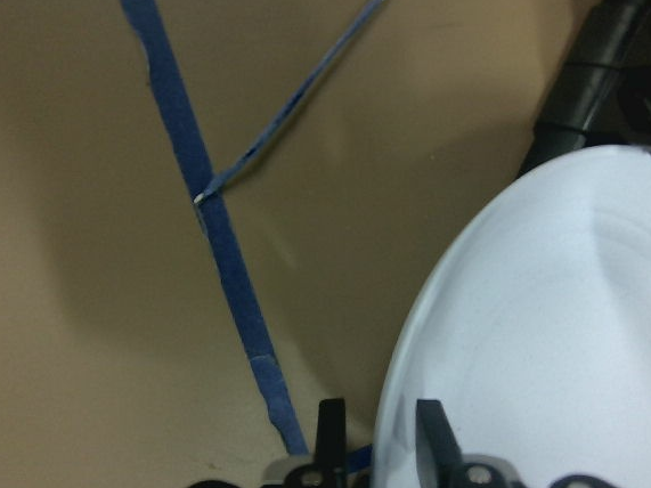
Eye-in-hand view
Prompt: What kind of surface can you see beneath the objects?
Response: A plain tan or brown surface with strips of tape

Prompt: camera to point 160,114 distance pls
Response: 170 mm

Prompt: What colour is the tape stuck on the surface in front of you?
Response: Dark blue

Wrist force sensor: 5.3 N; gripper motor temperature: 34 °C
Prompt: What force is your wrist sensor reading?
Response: My wrist force sensor reads 5.3 N.

Prompt: Figure out the depth difference between the plate @ 564,346 and the closer point 131,91
Response: 30 mm

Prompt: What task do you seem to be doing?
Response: Gripping a round dish by its rim

